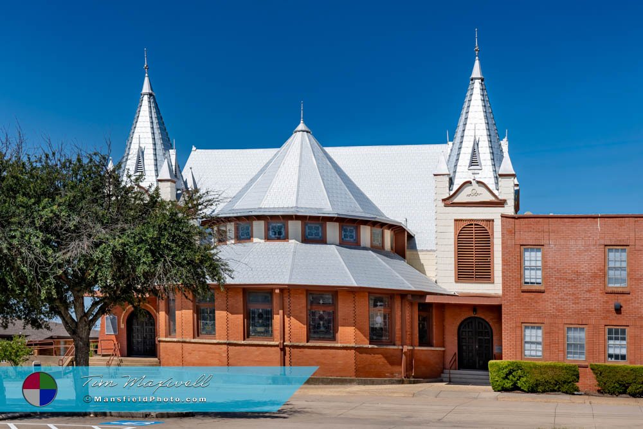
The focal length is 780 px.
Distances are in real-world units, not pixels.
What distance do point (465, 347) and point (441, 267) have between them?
405 cm

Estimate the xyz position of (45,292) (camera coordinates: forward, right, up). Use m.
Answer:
(20.62, -7.33, -2.08)

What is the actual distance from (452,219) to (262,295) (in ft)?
36.2

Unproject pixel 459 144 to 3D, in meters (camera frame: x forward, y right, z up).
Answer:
(41.09, 7.29, 3.71)

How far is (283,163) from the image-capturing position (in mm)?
38062

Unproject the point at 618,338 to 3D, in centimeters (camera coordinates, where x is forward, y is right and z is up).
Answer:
(3011, 1152, -481)

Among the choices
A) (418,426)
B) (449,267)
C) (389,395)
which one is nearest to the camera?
(418,426)

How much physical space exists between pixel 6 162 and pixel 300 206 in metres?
15.1

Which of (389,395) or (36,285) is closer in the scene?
(36,285)

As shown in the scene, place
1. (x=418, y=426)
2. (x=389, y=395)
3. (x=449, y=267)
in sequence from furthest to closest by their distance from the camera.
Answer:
(x=449, y=267) → (x=389, y=395) → (x=418, y=426)

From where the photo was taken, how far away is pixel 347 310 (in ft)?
105

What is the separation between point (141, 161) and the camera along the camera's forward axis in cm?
4497

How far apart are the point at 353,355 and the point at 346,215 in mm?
6510

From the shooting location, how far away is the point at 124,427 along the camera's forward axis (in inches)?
750

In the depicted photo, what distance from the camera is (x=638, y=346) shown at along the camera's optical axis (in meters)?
29.7

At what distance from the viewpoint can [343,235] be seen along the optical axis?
35.7m

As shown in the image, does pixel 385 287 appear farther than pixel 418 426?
Yes

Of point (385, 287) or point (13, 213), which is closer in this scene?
point (13, 213)

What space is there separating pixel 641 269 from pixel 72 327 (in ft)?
68.8

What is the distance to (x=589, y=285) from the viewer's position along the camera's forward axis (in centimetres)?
3052

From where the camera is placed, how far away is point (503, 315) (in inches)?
1234

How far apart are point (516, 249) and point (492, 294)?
21.2 feet

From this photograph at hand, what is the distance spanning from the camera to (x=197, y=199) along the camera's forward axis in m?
24.0
